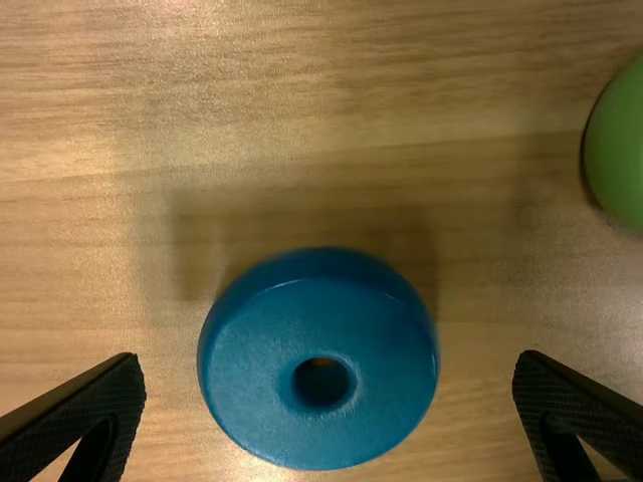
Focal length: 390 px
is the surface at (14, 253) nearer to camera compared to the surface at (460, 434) yep
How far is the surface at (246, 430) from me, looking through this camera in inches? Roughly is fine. about 4 inches
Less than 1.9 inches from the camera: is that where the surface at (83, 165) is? nope
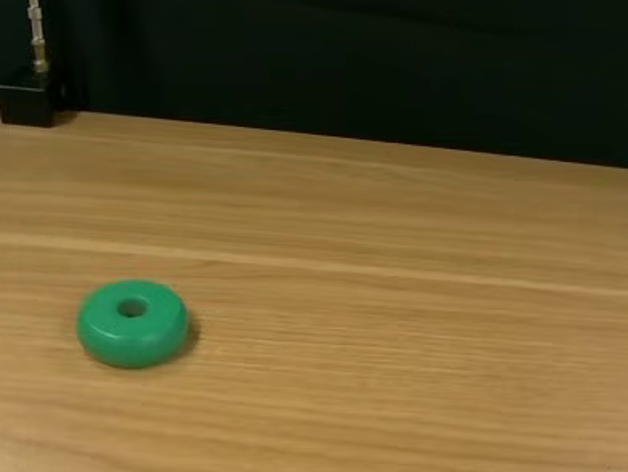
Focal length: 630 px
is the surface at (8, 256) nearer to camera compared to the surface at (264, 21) yep
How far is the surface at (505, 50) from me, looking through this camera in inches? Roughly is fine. about 27 inches
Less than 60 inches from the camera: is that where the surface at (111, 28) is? yep
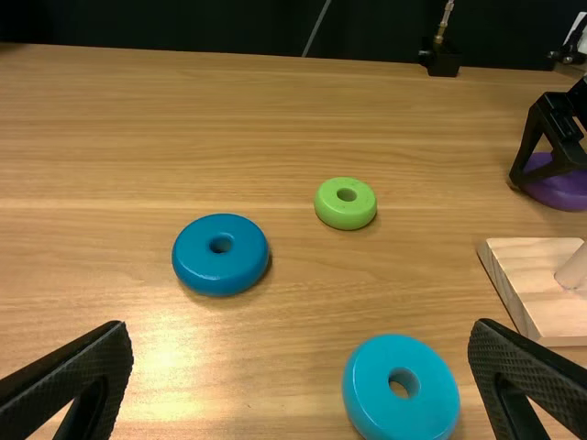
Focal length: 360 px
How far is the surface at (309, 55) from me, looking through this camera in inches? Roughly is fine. about 23 inches
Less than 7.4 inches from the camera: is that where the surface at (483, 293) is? nope
